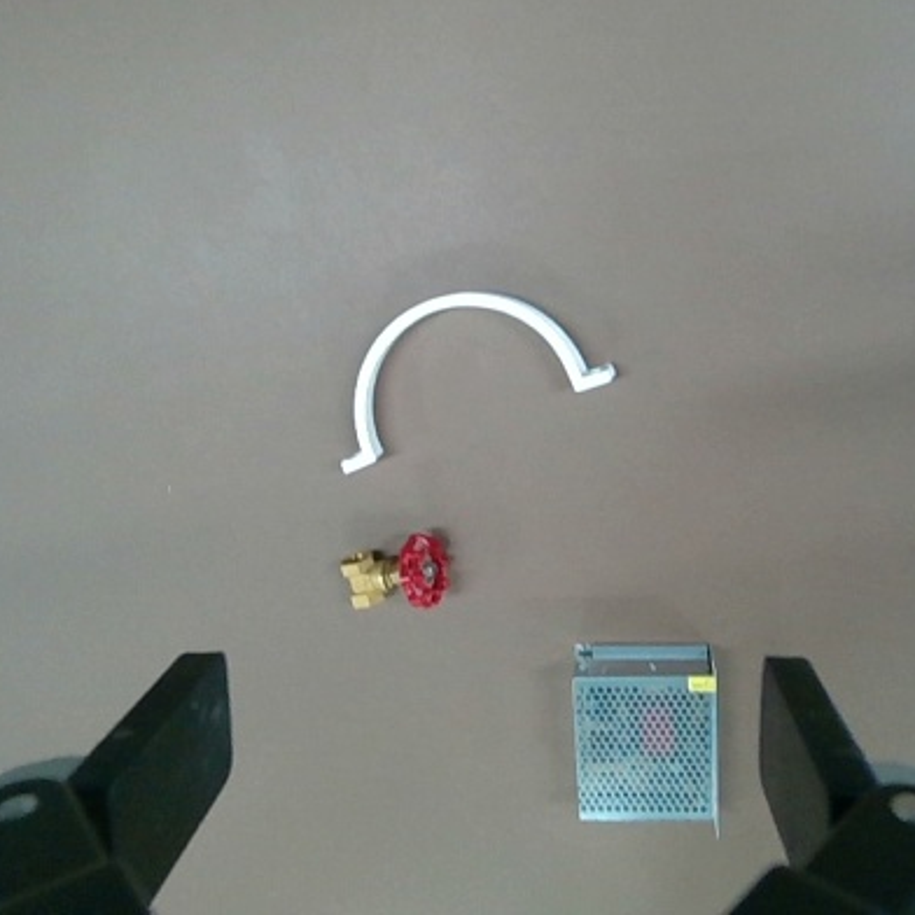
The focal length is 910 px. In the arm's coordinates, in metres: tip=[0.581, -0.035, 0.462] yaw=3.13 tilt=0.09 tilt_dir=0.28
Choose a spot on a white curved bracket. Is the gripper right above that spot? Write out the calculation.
White curved bracket: at (582, 376)
Going straight down, the gripper lands at: (593, 381)
Error right in the image ≈ -0.008 m
Error up in the image ≈ 0.003 m
Image right, in the arm's axes = (cos(yaw), sin(yaw)) = (cos(3.13), sin(3.13)) = (-1.000, 0.012)
Image up, in the arm's axes = (-sin(yaw), cos(yaw)) = (-0.012, -1.000)
Move = error right * image right + error up * image up = -0.008 * (-1.000, 0.012) + 0.003 * (-0.012, -1.000) = (0.008, -0.003) m
Goal = tip + move = (0.581, -0.035) + (0.008, -0.003) = (0.589, -0.038) m
Distance to move = sqrt(0.008^2 + (-0.003)^2) = 0.009 m
Lined up (within 0.02 m)? 0.009 < 0.02, so yes
